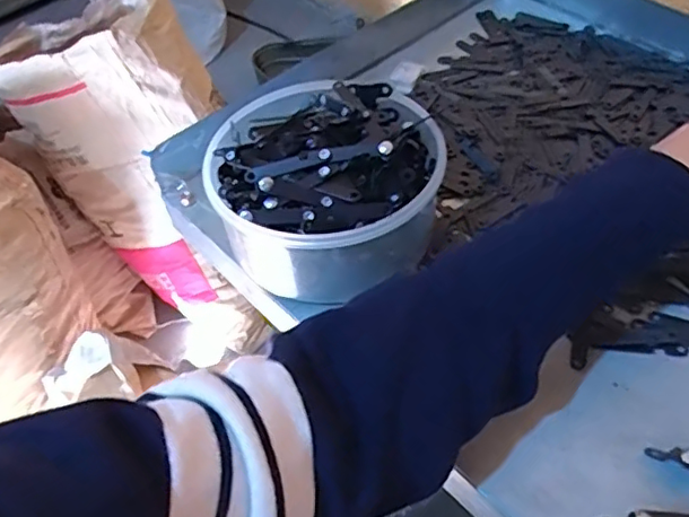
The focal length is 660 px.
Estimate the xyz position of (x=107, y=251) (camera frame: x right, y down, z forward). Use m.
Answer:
(-0.512, -0.016, 1.423)

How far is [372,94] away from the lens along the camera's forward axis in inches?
17.76

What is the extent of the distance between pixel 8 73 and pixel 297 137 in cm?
86.8

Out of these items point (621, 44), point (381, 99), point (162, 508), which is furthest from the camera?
point (621, 44)

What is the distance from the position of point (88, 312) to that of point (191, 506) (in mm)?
1078

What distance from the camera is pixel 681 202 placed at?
1.026 feet

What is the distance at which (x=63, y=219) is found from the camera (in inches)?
53.82

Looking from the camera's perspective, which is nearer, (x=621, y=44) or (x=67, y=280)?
(x=621, y=44)

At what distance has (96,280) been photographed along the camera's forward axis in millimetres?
1423

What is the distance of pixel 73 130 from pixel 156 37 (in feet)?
0.723

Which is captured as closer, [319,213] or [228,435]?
[228,435]

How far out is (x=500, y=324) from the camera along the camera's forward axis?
0.964 feet

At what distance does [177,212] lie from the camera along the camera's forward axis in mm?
493

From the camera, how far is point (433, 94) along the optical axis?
0.550 meters

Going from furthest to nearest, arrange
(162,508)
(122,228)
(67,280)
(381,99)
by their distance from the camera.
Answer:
(122,228), (67,280), (381,99), (162,508)

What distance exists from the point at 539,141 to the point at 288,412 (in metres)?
0.330

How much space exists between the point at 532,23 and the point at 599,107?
14.0 cm

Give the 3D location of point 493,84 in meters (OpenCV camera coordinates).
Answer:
(0.125, -0.147, 0.553)

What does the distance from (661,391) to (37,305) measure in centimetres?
96.8

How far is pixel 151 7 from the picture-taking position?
3.768ft

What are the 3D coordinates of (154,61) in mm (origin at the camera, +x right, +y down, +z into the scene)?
(-320, -332, 1107)

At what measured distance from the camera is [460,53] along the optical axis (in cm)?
58.6

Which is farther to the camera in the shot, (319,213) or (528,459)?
(319,213)
